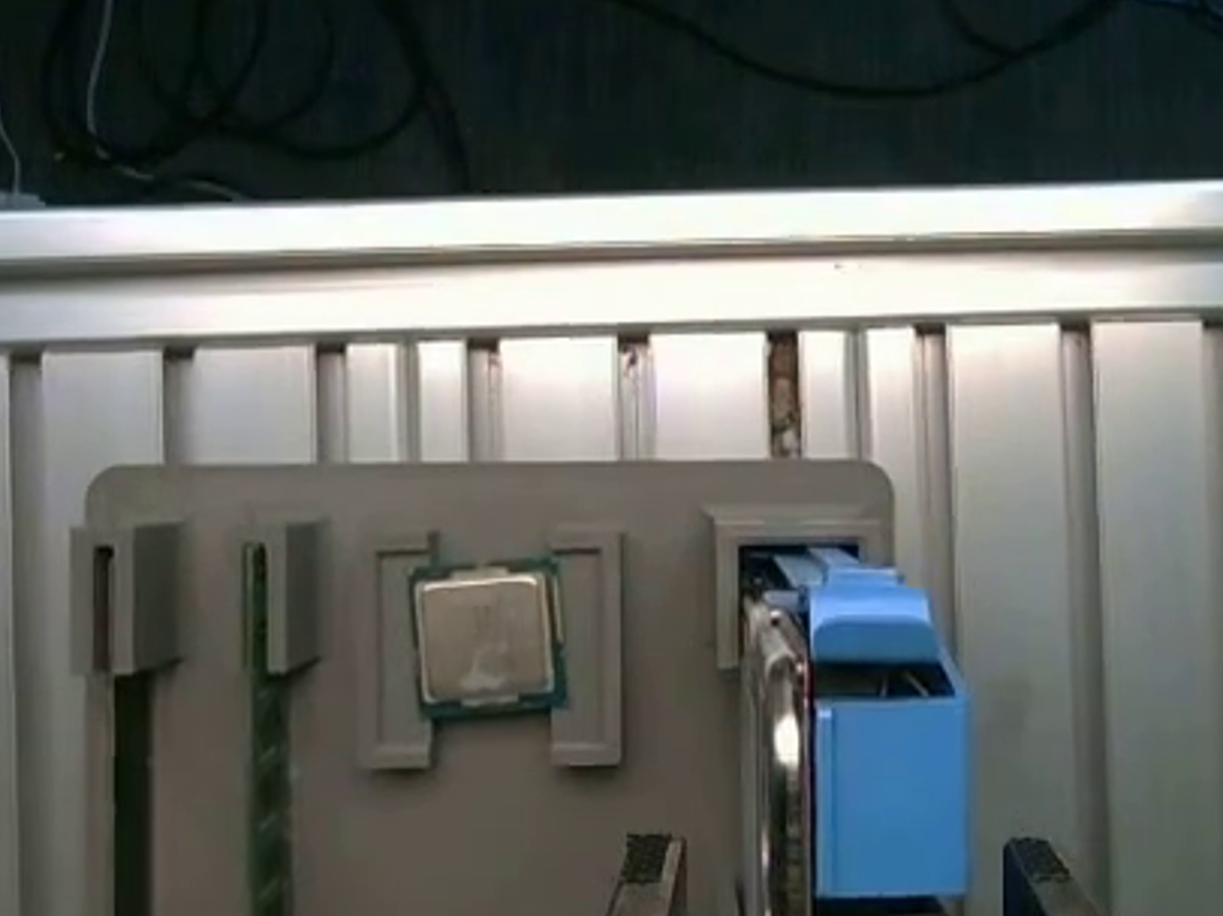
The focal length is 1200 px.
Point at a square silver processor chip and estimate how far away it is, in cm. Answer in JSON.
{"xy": [483, 622], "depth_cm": 29.3}
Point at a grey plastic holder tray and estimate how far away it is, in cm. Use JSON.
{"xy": [456, 842], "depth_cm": 30.2}
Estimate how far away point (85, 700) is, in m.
0.30
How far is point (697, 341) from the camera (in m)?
0.32
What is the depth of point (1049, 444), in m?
0.32
